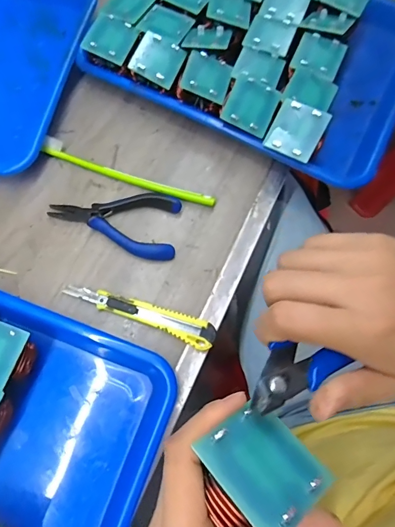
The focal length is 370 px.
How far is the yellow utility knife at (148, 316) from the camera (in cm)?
33.5
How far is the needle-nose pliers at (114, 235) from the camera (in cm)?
35.8
